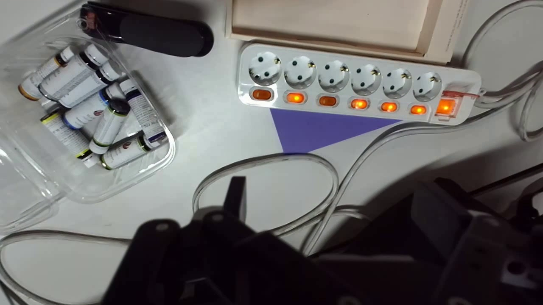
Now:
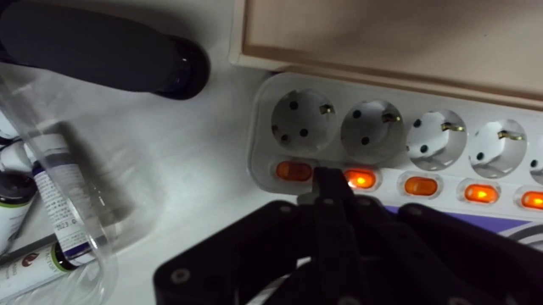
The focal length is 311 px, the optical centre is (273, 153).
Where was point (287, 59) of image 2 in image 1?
[256, 34]
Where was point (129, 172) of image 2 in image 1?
[172, 98]
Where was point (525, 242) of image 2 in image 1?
[395, 133]
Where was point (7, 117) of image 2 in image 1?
[112, 70]
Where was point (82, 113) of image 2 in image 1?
[145, 65]
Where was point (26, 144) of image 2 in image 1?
[122, 83]
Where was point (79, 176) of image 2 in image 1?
[149, 100]
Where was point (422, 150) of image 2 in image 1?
[331, 81]
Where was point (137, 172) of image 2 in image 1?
[177, 98]
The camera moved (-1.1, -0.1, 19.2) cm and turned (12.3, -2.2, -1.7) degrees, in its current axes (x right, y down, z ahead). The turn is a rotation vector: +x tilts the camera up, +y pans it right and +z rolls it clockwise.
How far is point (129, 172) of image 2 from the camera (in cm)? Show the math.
In image 1: (172, 98)
Lens distortion: small
With the camera's turn undone = (172, 98) rotated by (-12.3, 2.2, 1.7) degrees = (187, 163)
Disparity in x = 187 - 129 = 58 px
Pixels from centre = 187 - 273 = -86 px
Depth = (focal length * move right - pixels from centre * move ahead) / disparity = (311 * (-1.1) - (-86) * 19.2) / 58 = (-342.1 - (-1651.2)) / 58 = 1309.1 / 58 = 22.6 cm
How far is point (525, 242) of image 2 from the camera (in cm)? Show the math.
In image 1: (395, 133)
Lens distortion: small
With the camera's turn undone = (395, 133) rotated by (-12.3, 2.2, 1.7) degrees = (410, 204)
Disparity in x = 410 - 525 = -115 px
Pixels from centre = 410 - 273 = 137 px
Depth = (focal length * move right - pixels from centre * move ahead) / disparity = (311 * (-1.1) - 137 * 19.2) / (-115) = (-342.1 - 2630.4) / (-115) = -2972.5 / (-115) = 25.8 cm
